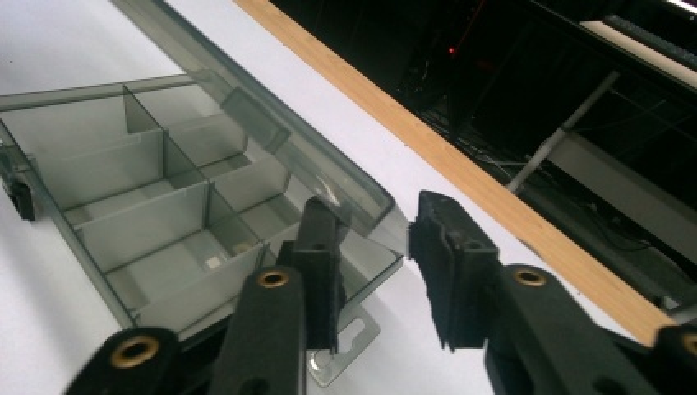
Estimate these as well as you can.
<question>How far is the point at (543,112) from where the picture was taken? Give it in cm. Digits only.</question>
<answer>174.1</answer>
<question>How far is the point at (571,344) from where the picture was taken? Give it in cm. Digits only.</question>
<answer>5.3</answer>
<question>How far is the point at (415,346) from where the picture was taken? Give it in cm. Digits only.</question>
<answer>21.4</answer>
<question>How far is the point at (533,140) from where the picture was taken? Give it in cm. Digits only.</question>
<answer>183.0</answer>
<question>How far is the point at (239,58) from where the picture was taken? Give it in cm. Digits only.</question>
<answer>37.7</answer>
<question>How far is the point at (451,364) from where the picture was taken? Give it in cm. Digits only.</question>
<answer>21.4</answer>
